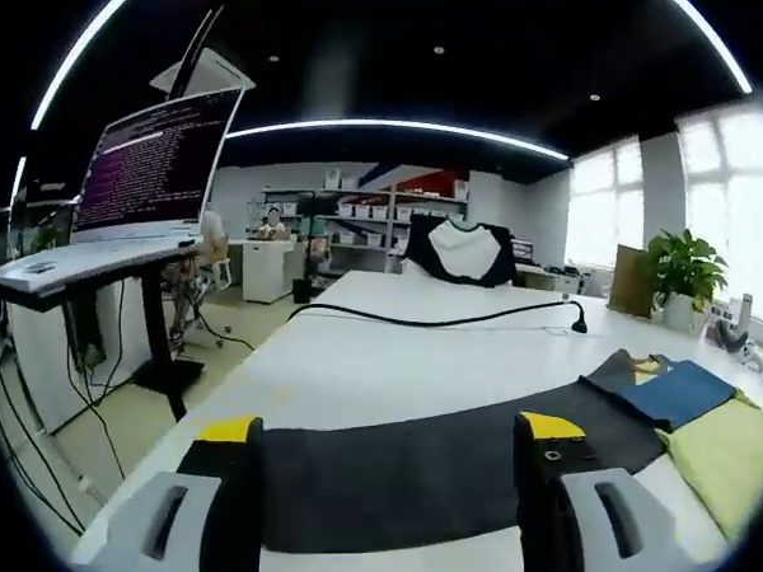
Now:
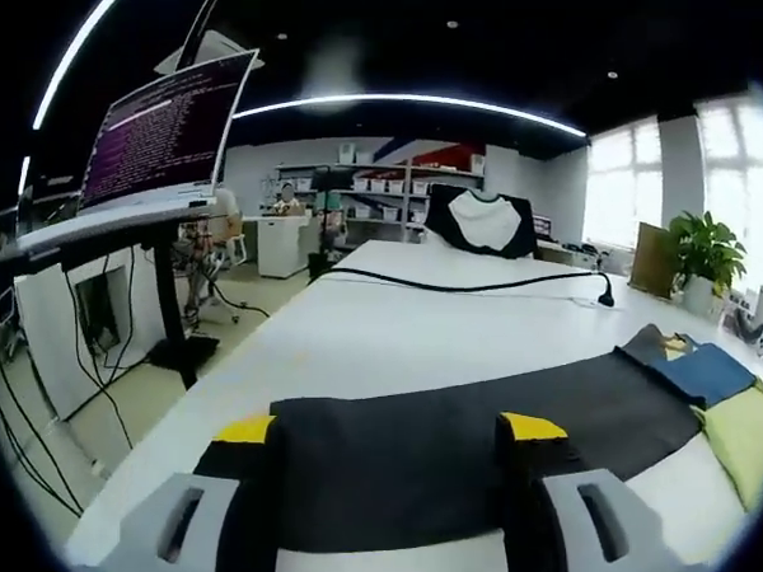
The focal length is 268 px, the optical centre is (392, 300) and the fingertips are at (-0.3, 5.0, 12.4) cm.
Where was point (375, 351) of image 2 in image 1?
[350, 387]
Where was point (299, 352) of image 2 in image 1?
[280, 387]
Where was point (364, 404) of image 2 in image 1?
[339, 434]
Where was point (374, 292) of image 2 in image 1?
[353, 328]
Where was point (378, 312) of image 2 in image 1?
[354, 349]
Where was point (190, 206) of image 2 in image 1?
[179, 246]
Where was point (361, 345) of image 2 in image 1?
[337, 381]
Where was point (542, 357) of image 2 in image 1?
[506, 390]
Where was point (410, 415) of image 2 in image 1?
[377, 443]
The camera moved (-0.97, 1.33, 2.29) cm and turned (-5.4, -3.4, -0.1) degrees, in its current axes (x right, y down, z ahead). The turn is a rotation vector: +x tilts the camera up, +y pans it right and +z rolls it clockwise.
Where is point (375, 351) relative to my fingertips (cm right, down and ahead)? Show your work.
Match in image 1: (350, 387)
Lens distortion: small
With the camera's turn undone = (350, 387) rotated by (5.4, 3.4, 0.1) degrees = (367, 359)
Shift in x = 367 − 375 = -8 px, too small to triangulate
Estimated depth ≈ 20.6 cm
Right of the camera = (x − centre x) × depth / focal length = (375 − 392) × 20.6 / 268 = -1.3 cm
Down from the camera = (y − centre y) × depth / focal length = (351 − 300) × 20.6 / 268 = 3.9 cm
Offset = (right, down, depth) − fingertips = (-1.3, 3.9, 20.6) − (-0.3, 5.0, 12.4) = (-1.0, -1.1, 8.2) cm
Between the fingers? no
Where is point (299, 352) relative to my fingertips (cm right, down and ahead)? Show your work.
Match in image 1: (280, 387)
Lens distortion: small
With the camera's turn undone = (280, 387) rotated by (5.4, 3.4, 0.1) degrees = (301, 358)
Shift in y = 358 − 352 = 6 px, too small to triangulate
Estimated depth ≈ 19.2 cm
Right of the camera ≈ -7.0 cm
Down from the camera ≈ 3.9 cm
Offset = (right, down, depth) − fingertips = (-7.0, 3.9, 19.2) − (-0.3, 5.0, 12.4) = (-6.7, -1.1, 6.8) cm
Between the fingers? no
